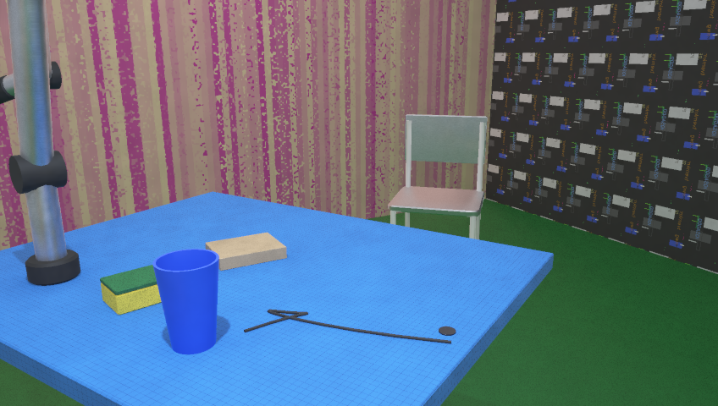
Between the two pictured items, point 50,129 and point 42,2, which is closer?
point 42,2

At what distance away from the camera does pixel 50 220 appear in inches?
33.16

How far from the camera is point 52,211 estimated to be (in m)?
0.842

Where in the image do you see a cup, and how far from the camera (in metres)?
[189, 298], 0.631 metres

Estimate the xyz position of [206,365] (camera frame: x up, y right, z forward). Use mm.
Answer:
(-184, -172, 633)

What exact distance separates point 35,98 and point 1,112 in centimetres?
246.6

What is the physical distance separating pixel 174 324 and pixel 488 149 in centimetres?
406.2

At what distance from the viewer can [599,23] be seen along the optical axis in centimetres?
345.9

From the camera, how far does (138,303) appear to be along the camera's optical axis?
2.518 feet

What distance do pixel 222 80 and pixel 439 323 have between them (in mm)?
2885

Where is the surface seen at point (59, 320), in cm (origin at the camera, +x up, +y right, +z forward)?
(-15.6, -39.4, 74.0)

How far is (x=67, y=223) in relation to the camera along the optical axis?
10.112ft

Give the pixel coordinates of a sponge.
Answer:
(130, 290)

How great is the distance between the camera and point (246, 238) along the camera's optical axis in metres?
0.996

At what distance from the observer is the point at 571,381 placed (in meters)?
2.062

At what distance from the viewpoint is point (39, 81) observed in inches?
30.27

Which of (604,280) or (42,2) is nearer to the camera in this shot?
(42,2)

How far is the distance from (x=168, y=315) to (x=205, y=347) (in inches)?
2.32

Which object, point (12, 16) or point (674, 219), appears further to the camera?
point (674, 219)
